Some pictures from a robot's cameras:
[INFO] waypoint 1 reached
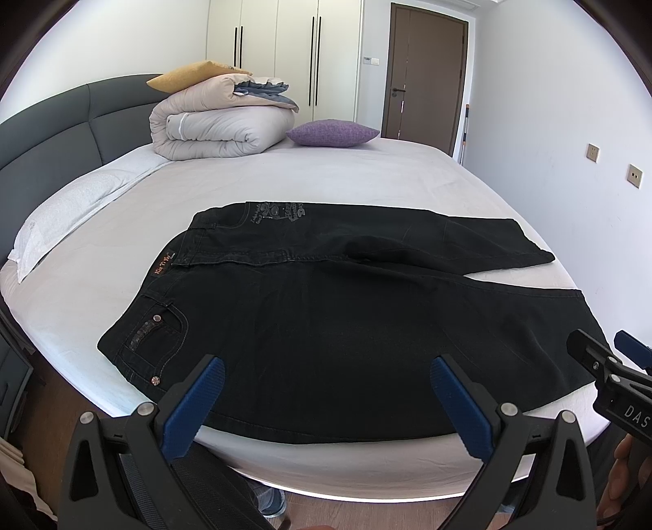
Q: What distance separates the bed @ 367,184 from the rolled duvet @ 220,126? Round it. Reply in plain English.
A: Somewhere around 75 cm.
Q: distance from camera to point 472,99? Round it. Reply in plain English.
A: Approximately 179 cm.
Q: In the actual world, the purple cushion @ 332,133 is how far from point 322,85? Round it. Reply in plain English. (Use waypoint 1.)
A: About 137 cm.
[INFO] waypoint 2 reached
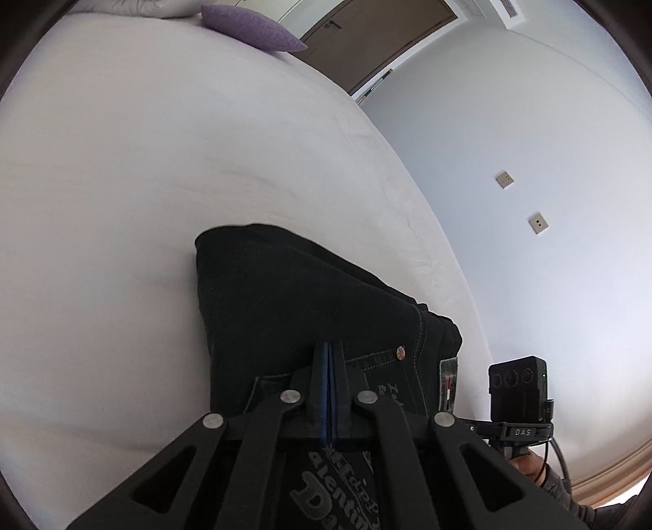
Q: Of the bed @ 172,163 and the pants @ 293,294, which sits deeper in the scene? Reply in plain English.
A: The bed is further away.
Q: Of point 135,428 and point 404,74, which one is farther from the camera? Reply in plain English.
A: Point 404,74 is deeper.
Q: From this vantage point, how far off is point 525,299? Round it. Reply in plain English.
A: That's 87 cm.
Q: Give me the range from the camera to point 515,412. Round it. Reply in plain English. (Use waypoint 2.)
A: I'd say 20 cm.
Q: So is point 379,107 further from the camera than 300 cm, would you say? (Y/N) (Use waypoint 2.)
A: N
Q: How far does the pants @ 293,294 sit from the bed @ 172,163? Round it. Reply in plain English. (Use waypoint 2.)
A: My estimate is 18 cm.
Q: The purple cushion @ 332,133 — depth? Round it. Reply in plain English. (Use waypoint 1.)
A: About 100 cm from the camera.
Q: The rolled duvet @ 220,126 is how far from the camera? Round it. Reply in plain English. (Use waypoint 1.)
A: About 86 cm from the camera.
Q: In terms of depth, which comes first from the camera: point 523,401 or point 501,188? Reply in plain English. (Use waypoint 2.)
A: The nearer one is point 523,401.
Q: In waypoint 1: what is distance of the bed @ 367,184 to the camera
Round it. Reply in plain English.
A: Somewhere near 60 cm.
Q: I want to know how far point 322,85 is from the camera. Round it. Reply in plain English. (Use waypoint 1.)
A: The depth is 177 cm.
